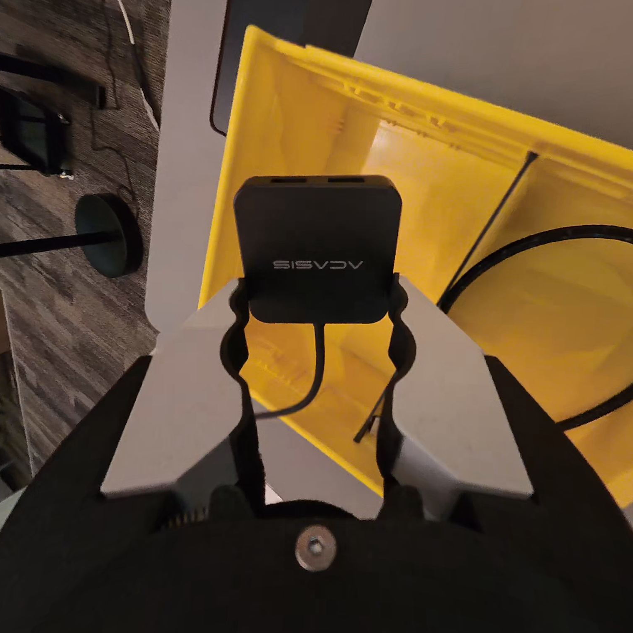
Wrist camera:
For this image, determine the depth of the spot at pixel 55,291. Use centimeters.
Approximately 205.4 centimeters.

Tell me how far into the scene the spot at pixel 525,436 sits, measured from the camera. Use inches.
Approximately 2.7 inches.

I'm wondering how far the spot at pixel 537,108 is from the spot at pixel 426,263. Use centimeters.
Approximately 11.0 centimeters.

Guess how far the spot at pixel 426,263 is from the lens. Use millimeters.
Approximately 253 millimeters.

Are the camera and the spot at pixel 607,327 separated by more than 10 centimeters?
Yes.

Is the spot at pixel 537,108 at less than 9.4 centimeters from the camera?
No.

